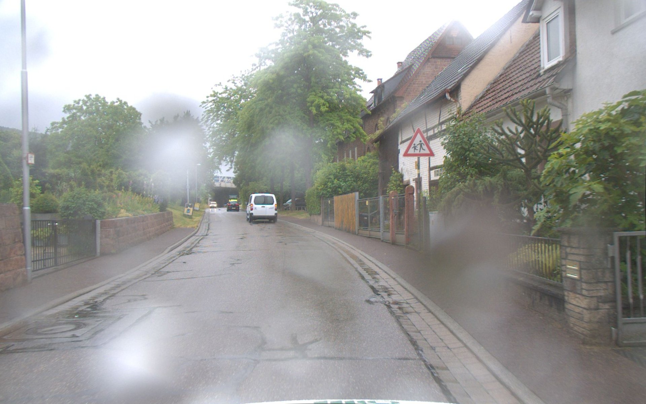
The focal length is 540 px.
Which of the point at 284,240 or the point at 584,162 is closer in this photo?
the point at 584,162

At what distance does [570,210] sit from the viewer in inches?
246

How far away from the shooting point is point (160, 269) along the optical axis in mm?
12241

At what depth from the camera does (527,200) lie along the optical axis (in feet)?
29.8

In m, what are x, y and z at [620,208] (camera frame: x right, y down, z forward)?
(3.34, 0.10, 6.21)

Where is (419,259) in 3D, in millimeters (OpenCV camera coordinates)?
(2112, 1348, 12657)

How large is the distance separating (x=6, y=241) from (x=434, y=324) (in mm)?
7565

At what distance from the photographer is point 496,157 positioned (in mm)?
9742

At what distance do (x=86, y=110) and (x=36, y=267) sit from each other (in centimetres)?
6314

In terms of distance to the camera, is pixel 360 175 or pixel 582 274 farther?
pixel 360 175

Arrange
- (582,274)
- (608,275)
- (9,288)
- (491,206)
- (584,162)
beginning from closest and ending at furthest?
(608,275) < (584,162) < (582,274) < (9,288) < (491,206)

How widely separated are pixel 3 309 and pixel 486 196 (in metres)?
8.07

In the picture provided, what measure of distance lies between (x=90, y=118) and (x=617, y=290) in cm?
7308

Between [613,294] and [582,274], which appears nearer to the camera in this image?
[613,294]

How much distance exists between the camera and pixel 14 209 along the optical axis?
9.87m

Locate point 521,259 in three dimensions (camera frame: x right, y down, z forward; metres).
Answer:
(2.92, 0.87, 8.23)

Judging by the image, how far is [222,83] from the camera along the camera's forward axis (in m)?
66.6

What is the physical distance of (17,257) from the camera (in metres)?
9.85

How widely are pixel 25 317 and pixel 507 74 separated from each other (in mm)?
15048

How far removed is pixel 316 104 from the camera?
3774 centimetres

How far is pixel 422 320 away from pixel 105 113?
229 ft

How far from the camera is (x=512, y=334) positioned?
5746mm

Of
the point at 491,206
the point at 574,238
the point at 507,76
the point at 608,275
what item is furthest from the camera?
the point at 507,76
